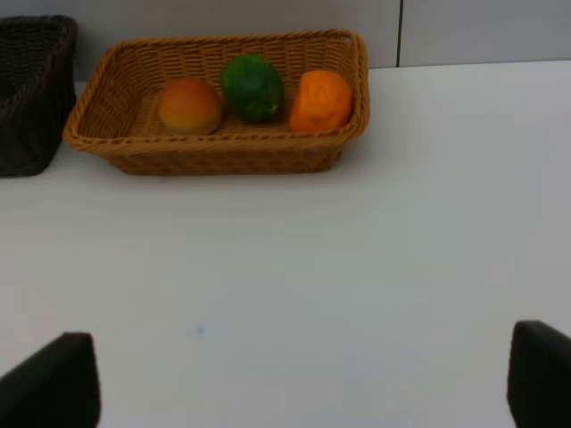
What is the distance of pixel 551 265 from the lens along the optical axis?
47.6cm

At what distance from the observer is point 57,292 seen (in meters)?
0.493

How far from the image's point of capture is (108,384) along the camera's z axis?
0.429 metres

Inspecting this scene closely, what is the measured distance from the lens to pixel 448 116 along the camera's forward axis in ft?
2.049

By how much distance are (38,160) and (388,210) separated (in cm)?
37.8

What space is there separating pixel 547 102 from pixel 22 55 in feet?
2.054

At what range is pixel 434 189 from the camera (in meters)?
0.548

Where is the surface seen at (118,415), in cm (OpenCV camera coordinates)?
(-12.7, 15.1, 41.1)

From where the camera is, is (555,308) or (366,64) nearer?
(555,308)

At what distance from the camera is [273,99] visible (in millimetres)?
612

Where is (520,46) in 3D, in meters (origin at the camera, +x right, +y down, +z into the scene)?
(0.285, -0.206, 0.670)

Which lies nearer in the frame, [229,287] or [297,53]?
[229,287]

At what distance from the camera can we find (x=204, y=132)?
0.620 metres

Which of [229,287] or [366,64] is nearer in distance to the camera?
[229,287]

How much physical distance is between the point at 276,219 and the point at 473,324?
20.4cm

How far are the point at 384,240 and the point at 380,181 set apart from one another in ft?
0.261

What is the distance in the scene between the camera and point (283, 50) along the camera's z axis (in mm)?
658
